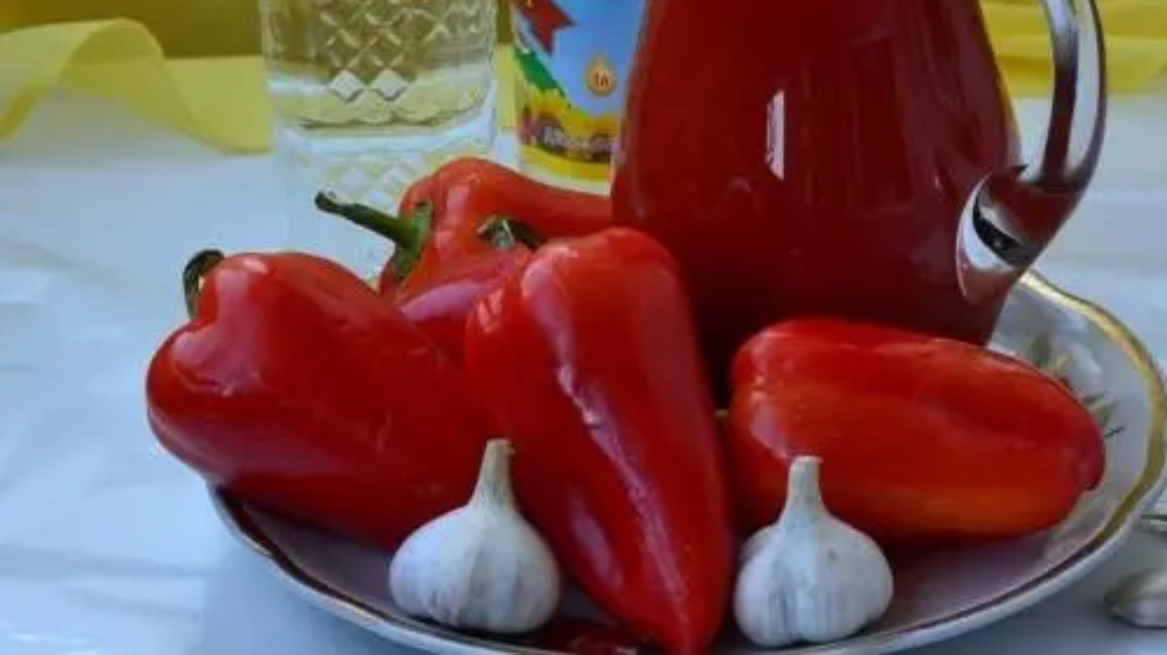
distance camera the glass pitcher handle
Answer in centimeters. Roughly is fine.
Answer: Depth: 109 centimeters.
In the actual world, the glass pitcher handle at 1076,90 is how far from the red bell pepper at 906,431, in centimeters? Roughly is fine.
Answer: approx 12 centimeters
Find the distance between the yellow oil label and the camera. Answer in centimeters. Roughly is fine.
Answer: 133 centimeters from the camera.
